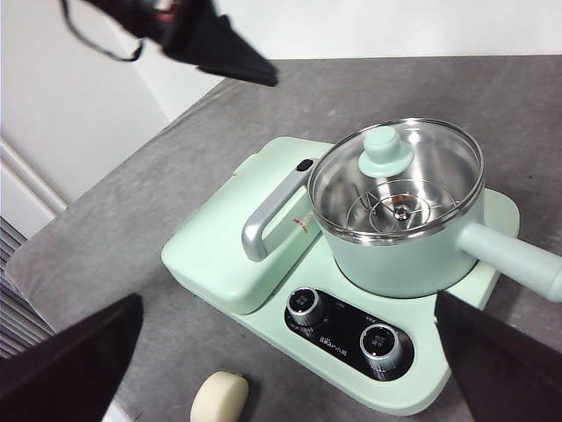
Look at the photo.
**From where this photo was taken, how far away is the whole cooker @ (x=262, y=263) (cm)? Digits only.**
42.1

**Identify the one closer to the camera: pixel (x=515, y=150) or pixel (x=547, y=302).**
pixel (x=547, y=302)

**Note to self: check how much farther pixel (x=298, y=215) is from the camera than pixel (x=435, y=224). Measure in cm. Digits only.**
14.0

